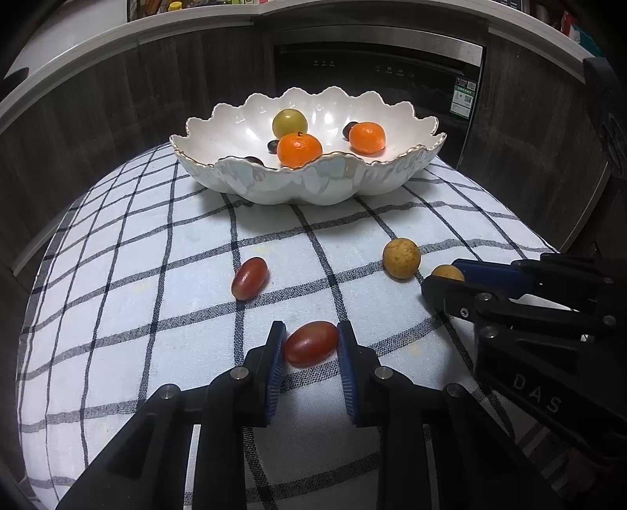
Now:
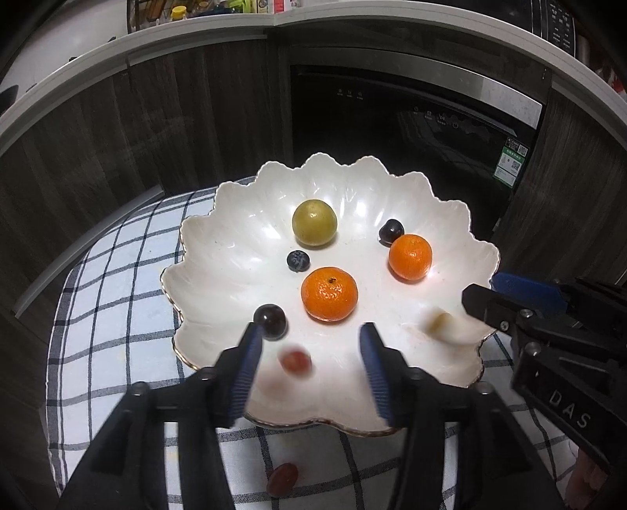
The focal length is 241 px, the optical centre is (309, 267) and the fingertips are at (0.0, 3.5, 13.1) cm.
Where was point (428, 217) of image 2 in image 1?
[383, 119]
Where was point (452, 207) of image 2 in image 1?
[399, 107]
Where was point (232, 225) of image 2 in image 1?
[225, 131]
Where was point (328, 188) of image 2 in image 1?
[302, 108]
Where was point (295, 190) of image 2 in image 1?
[275, 108]
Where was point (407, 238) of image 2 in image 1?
[363, 124]
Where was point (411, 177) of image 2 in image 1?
[366, 96]
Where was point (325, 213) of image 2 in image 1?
[297, 115]
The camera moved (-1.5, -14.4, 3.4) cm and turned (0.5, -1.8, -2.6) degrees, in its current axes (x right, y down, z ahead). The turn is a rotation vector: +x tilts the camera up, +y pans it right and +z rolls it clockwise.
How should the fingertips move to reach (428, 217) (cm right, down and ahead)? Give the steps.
In image 1: (383, 119)
Lens distortion: too large to triangulate
Depth by eye ≈ 24.2 cm
Right of the camera ≈ 13.3 cm
Down from the camera ≈ -5.5 cm
Offset = (right, down, depth) − fingertips = (13.3, -5.5, 24.2) − (0.0, 3.5, 13.1) = (13.3, -9.0, 11.1) cm
Is that point where the fingertips would close? no
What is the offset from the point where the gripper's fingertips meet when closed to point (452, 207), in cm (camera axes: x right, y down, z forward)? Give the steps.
In image 1: (399, 107)
Lens distortion: too large to triangulate
Depth by eye ≈ 21.9 cm
Right of the camera ≈ 15.2 cm
Down from the camera ≈ -6.3 cm
Offset = (right, down, depth) − fingertips = (15.2, -6.3, 21.9) − (0.0, 3.5, 13.1) = (15.2, -9.8, 8.8) cm
Is that point where the fingertips would close? no
